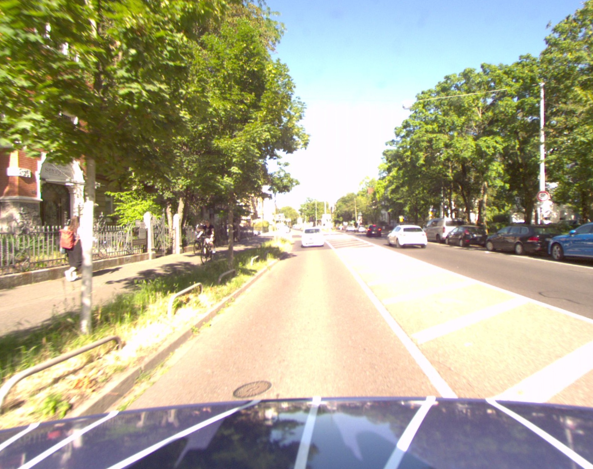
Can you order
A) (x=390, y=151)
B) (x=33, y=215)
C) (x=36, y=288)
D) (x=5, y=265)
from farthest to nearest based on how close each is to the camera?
(x=390, y=151), (x=33, y=215), (x=5, y=265), (x=36, y=288)

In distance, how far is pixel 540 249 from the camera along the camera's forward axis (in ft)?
46.7

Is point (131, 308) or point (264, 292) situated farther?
point (264, 292)

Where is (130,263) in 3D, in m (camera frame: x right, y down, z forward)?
(-6.00, 1.05, 12.78)

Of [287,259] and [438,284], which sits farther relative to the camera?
[287,259]

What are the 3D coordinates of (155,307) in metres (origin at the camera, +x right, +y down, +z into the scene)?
(-2.61, 1.35, 6.56)

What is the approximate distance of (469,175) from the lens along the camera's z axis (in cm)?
3569

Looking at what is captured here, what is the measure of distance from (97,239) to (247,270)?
4796 mm

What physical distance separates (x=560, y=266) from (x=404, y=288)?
8267 millimetres

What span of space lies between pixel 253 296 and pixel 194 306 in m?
2.21

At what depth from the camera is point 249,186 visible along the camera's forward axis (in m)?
10.2

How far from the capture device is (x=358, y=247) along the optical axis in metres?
24.4

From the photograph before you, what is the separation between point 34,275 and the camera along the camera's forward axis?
9.15 m

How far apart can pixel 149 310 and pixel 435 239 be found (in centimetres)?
2485

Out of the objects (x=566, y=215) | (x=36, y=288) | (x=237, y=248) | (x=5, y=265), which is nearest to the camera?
(x=36, y=288)

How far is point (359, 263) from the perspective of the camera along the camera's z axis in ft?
49.1

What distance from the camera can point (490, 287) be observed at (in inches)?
344

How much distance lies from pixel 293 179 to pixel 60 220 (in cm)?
1295

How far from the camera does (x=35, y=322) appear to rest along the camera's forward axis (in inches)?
237

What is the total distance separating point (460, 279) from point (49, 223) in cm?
1726

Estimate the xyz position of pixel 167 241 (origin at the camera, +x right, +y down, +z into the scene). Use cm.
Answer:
(-677, 35, 1852)

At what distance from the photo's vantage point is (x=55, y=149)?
354 centimetres
